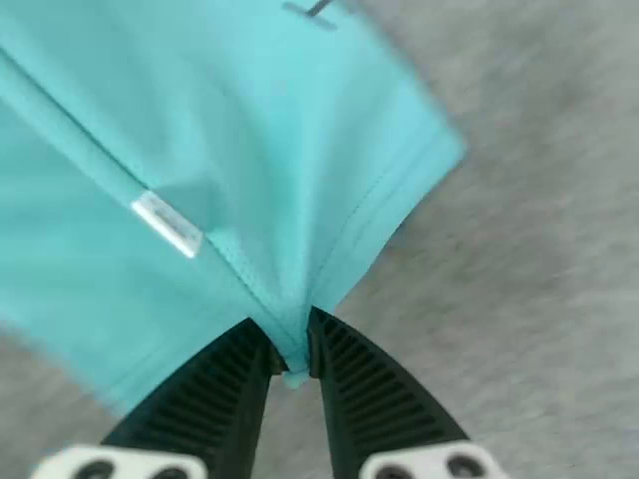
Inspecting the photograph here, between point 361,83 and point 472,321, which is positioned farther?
point 472,321

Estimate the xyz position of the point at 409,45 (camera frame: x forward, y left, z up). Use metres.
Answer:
(0.176, -0.035, 0.076)

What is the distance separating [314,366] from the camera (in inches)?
4.67

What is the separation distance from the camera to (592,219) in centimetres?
21.6

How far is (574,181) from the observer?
8.19 inches

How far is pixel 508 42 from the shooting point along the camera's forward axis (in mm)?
183

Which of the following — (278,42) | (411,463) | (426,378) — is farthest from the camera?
(426,378)

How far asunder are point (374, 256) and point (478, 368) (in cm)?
9.3

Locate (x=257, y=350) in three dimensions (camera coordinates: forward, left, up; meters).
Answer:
(0.110, 0.015, -0.027)

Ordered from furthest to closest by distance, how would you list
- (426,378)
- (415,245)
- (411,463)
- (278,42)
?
(426,378) > (415,245) > (278,42) > (411,463)

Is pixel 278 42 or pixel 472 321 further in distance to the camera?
pixel 472 321

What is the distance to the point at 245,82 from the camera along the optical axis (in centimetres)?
16.4

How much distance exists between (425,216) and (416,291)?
0.036 m

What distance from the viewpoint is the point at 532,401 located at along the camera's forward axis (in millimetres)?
244

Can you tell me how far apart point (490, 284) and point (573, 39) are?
112 millimetres

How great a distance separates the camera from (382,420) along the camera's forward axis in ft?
0.288

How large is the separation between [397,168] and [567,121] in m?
0.086

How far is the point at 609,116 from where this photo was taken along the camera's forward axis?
0.202 metres

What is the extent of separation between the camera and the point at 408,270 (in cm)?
20.4

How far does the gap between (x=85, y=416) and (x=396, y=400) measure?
0.532ft

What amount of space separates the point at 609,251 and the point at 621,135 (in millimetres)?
58

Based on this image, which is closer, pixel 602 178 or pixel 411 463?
pixel 411 463

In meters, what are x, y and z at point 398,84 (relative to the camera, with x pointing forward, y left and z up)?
(0.172, -0.030, 0.059)
